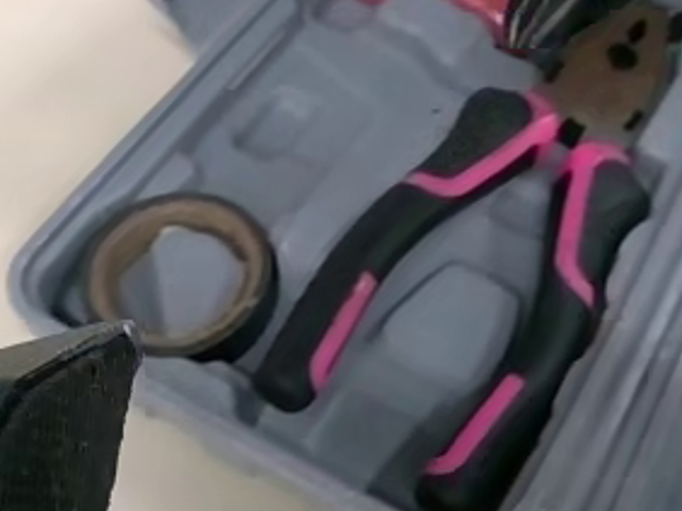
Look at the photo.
- What does the tape roll measure across? No need to be exact.
- 0.04 metres
